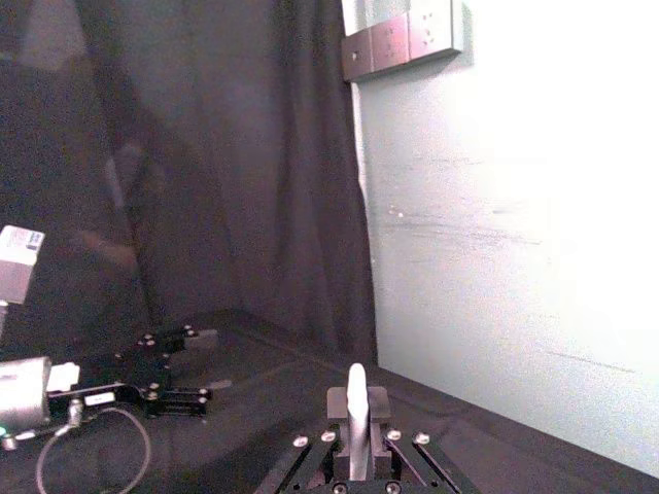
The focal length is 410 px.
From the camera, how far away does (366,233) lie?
37.12 inches

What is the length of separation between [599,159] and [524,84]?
0.168 m

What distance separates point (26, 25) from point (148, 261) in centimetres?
43.6

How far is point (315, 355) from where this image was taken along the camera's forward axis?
0.648 meters

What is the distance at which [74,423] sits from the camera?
336 millimetres

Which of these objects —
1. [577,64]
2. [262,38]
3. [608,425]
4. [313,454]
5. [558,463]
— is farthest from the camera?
[262,38]

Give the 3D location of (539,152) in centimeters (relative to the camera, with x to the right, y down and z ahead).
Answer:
(34.5, -15.7, 66.2)

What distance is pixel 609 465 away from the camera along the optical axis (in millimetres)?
369

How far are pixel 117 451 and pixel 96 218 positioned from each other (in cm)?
45.1

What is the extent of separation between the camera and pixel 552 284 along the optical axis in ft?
2.252

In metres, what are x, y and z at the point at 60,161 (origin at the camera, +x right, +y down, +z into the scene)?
(-0.465, -0.151, 0.696)

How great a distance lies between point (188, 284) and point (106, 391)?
20.44 inches

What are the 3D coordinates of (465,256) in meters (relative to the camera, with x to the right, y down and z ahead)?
(0.270, 0.017, 0.798)

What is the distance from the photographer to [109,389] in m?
0.361

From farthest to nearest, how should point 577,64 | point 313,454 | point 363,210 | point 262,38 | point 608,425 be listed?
point 363,210 > point 262,38 > point 608,425 > point 577,64 > point 313,454

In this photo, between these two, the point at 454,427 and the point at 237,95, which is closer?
the point at 454,427

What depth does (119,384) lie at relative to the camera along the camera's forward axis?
364 millimetres

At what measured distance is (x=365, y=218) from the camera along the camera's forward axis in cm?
94.2

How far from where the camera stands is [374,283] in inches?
39.13

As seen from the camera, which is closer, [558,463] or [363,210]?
[558,463]

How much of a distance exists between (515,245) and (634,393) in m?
0.290

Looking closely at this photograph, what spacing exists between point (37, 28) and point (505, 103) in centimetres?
77.5

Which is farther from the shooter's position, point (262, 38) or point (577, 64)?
point (262, 38)
